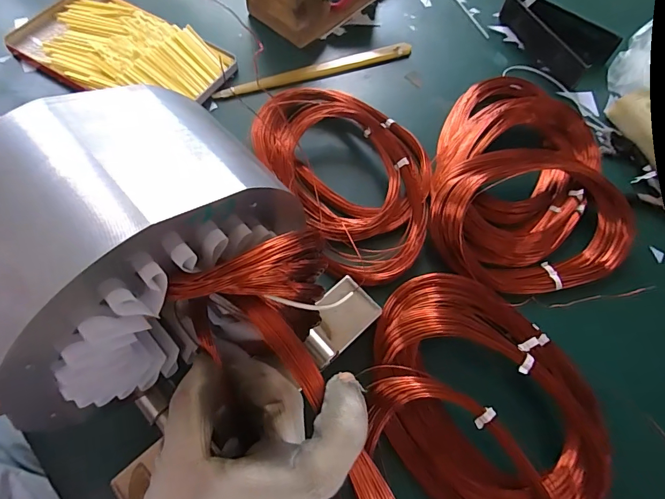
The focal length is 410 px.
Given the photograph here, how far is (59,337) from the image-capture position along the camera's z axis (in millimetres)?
147

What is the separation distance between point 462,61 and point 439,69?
30mm

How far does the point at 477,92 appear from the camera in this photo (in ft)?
1.376

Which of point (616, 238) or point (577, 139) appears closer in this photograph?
point (616, 238)

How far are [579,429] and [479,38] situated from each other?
407mm

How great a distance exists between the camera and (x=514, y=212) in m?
0.359

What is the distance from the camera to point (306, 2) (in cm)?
40.5

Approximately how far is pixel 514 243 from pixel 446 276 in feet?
0.239

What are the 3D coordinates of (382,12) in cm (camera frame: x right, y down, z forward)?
(5.9, -27.7, 48.4)

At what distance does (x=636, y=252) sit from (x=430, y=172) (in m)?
0.194

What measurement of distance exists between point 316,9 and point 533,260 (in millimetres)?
322

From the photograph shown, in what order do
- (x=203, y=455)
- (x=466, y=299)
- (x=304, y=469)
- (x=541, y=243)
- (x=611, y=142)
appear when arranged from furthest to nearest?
(x=611, y=142)
(x=541, y=243)
(x=466, y=299)
(x=203, y=455)
(x=304, y=469)

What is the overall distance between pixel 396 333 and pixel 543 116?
9.91 inches

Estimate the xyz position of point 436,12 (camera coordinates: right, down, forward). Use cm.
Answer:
(12.1, -27.6, 48.1)

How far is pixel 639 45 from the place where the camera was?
408 millimetres

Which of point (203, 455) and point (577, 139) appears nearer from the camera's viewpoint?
point (203, 455)

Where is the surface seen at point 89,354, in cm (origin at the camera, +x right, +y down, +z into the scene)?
(-9.5, 4.1, 16.1)

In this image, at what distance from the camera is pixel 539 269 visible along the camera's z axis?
341mm

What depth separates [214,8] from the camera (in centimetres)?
51.1

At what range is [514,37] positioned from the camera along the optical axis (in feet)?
1.535

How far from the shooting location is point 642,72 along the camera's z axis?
1.365ft

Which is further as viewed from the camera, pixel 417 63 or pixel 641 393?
pixel 417 63

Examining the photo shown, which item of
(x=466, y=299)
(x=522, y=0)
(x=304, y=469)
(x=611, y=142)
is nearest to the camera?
(x=304, y=469)
